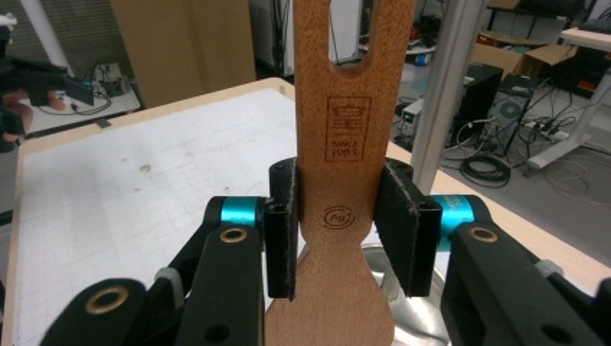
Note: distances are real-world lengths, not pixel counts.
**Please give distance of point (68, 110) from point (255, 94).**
From point (68, 110) to point (255, 94) it is 183.9 centimetres.

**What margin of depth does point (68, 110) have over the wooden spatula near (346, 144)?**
From the viewpoint, point (68, 110) is farther than the wooden spatula near (346, 144) by approximately 187.2 centimetres.

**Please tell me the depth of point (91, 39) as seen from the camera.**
From the viewpoint of this photo, point (91, 39) is 215.4 centimetres away.

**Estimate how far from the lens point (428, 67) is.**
Looking through the camera, point (428, 67) is about 280.1 centimetres away.

